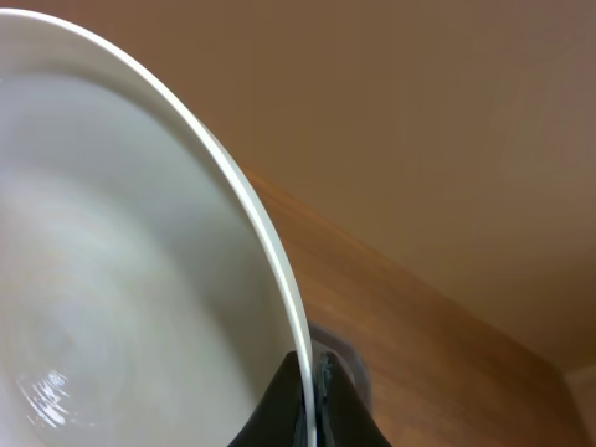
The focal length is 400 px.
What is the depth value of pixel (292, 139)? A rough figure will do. approximately 57 cm
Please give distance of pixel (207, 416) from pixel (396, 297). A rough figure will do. approximately 58 cm
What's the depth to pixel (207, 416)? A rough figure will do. approximately 12 cm
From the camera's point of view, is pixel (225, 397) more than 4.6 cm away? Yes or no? yes
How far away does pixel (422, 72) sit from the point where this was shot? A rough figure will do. approximately 49 cm
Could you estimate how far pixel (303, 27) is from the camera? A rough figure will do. approximately 47 cm
